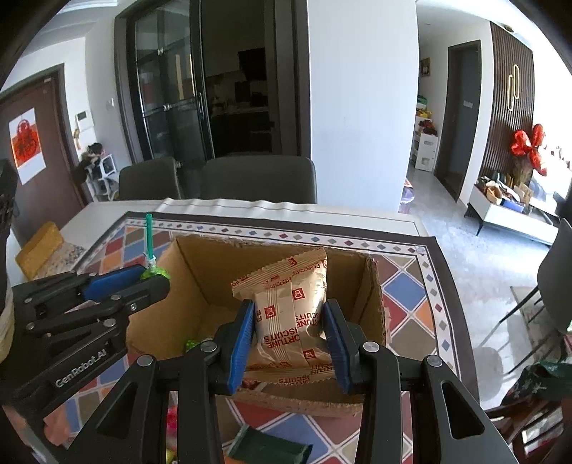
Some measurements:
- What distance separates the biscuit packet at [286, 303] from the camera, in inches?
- 4.3 inches
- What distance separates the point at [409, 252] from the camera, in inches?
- 16.9 inches
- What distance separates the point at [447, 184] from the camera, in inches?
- 93.7 inches
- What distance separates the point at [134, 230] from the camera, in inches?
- 21.3 inches
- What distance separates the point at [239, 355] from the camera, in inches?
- 2.9 inches
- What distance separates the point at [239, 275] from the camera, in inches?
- 10.5 inches
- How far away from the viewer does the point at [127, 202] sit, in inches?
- 27.8 inches
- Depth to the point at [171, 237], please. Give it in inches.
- 19.8 inches
